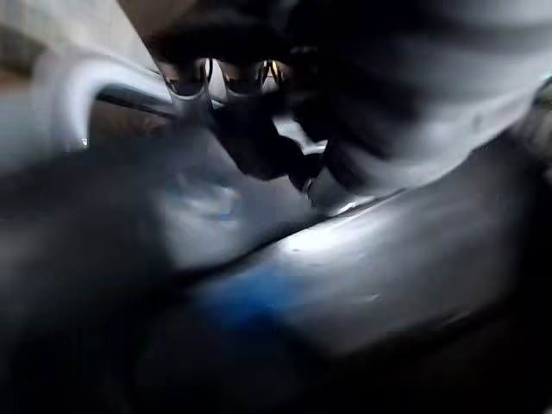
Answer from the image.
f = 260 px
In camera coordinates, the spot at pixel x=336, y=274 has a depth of 23.2 cm.
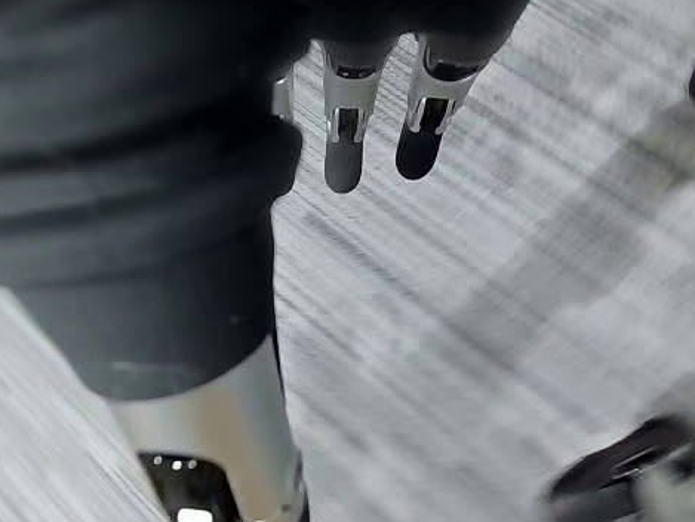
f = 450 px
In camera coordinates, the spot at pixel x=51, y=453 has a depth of 70.3 cm.
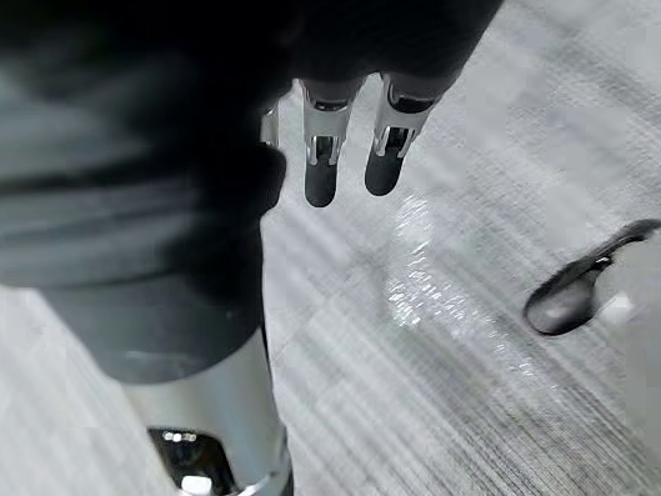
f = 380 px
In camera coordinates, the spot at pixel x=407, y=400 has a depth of 59.4 cm.
